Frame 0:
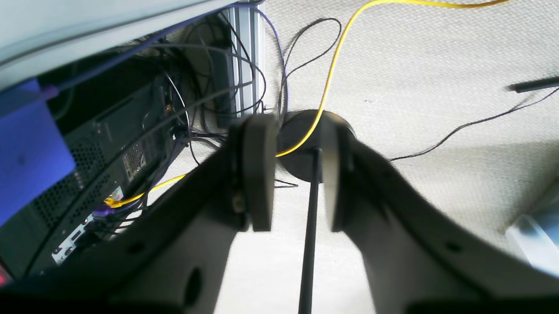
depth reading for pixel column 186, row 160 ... 79.8 cm.
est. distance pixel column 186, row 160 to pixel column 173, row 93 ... 23.5 cm.
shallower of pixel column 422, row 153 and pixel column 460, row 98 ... Pixel column 460, row 98.
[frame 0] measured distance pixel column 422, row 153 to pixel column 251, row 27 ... 52.5 cm.
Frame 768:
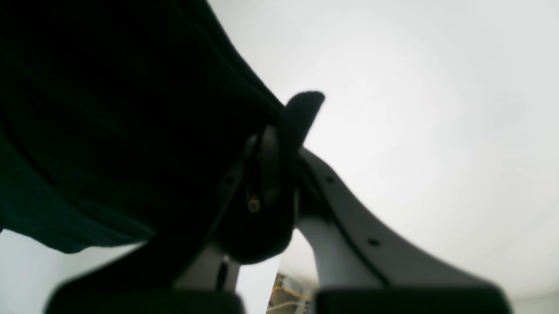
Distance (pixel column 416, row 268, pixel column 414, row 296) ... 1.3 cm.
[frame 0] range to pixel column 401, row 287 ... 6.6 cm.
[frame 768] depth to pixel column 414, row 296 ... 3.9 cm.
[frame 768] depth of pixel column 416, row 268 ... 5.0 cm.
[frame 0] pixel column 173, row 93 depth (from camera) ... 61.7 cm.
